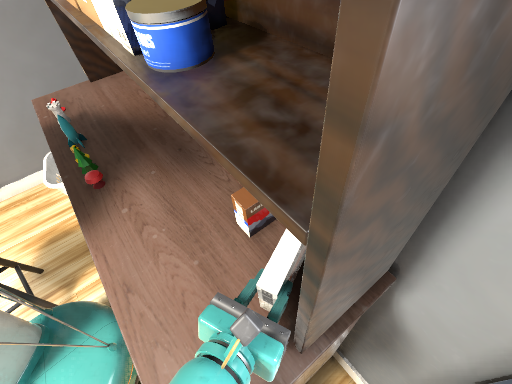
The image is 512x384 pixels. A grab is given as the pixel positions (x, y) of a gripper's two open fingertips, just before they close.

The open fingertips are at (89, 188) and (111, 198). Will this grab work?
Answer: No

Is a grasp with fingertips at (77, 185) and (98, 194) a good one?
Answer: No

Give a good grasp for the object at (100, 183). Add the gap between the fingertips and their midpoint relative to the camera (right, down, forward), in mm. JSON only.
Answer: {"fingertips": [[84, 189], [109, 175]], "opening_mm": 68, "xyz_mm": [-414, -26, 709]}

